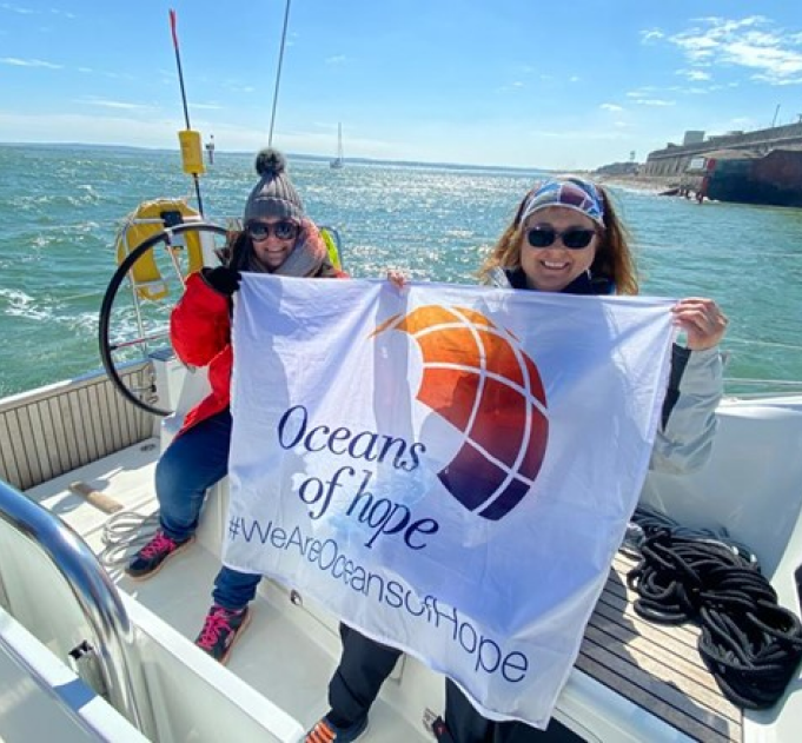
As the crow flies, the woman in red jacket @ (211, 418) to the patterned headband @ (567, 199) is 4 ft.
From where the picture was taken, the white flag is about 5 ft away.
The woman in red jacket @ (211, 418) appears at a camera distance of 6 ft.
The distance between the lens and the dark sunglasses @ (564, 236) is 5 ft.
